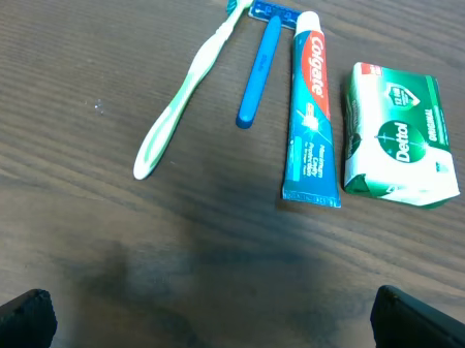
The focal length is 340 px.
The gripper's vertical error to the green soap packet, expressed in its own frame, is 0.005 m up.
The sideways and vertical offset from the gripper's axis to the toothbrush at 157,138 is 0.026 m to the left and 0.013 m up.
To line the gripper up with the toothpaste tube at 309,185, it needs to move 0.059 m to the right.
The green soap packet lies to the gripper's right.
